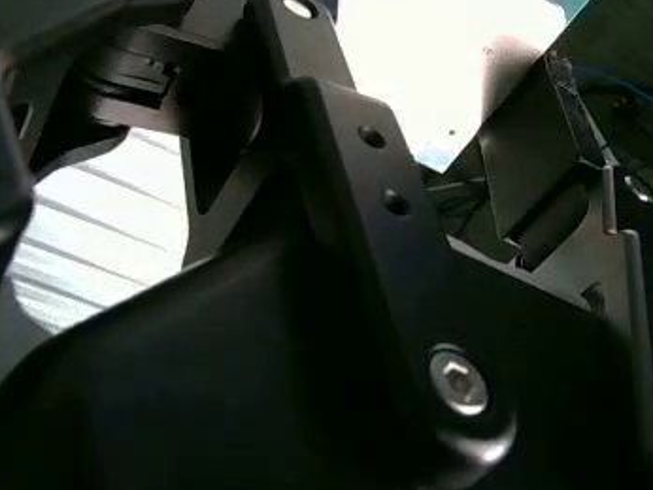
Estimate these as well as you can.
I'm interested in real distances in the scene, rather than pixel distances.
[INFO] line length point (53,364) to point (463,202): 151.8 centimeters.
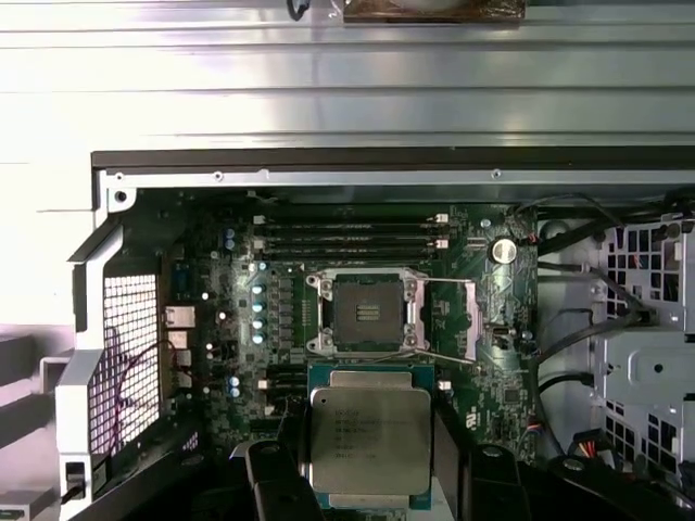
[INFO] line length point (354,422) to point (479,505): 6.8 centimeters.
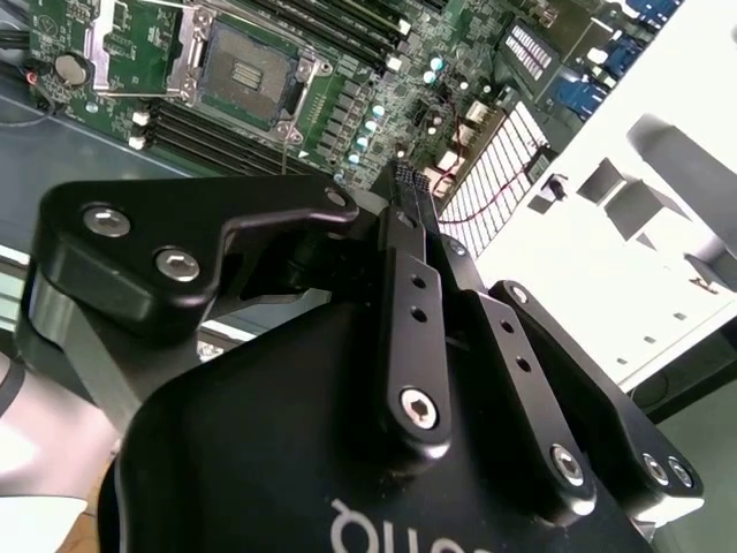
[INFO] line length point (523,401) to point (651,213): 33.1 centimeters.
